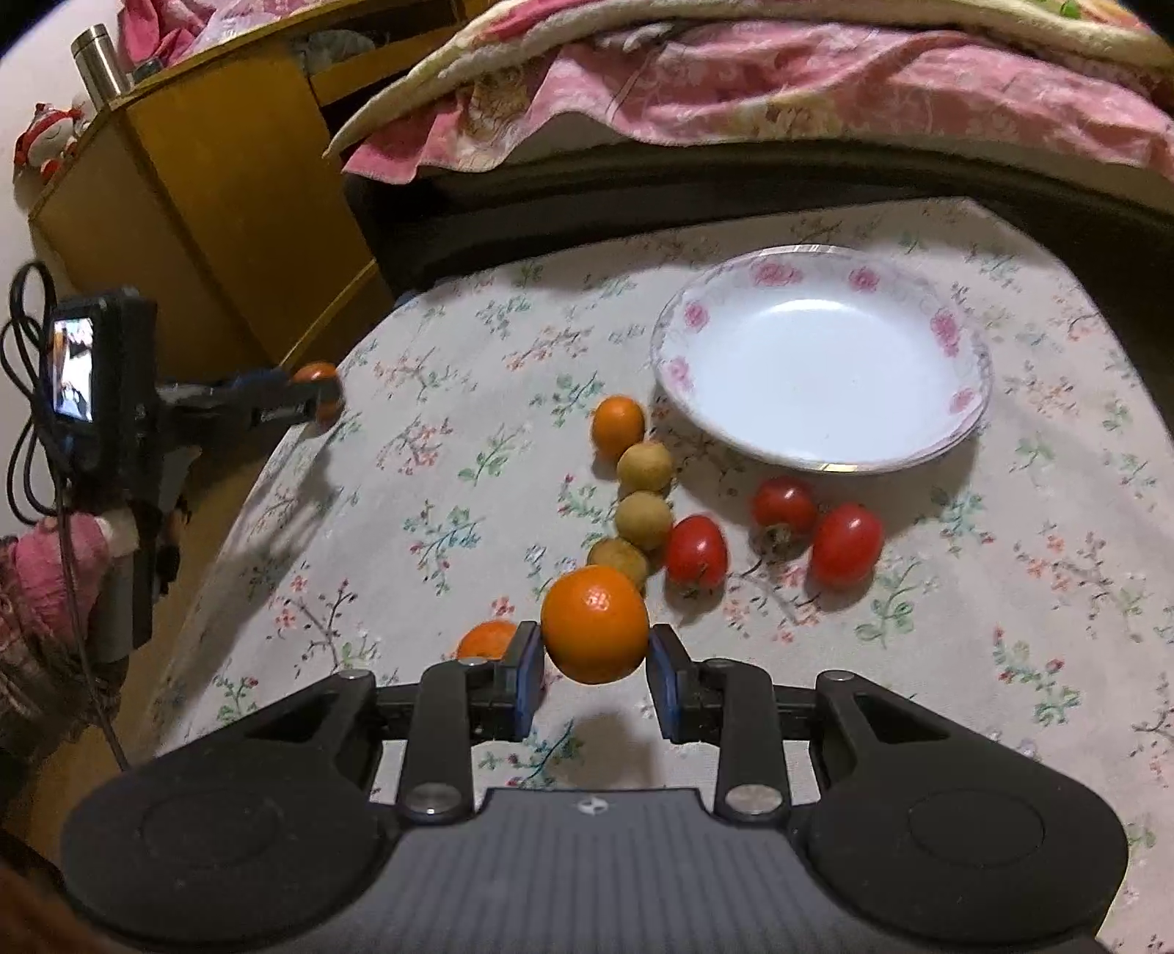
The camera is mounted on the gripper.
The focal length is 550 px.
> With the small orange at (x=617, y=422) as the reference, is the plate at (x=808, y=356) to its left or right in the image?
right
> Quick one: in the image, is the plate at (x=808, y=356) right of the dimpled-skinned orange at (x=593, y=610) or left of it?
right
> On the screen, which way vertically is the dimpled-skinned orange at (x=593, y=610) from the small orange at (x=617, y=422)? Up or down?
down
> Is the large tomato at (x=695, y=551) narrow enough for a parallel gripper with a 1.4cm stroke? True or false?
false
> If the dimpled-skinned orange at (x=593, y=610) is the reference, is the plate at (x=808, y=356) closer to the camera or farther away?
farther
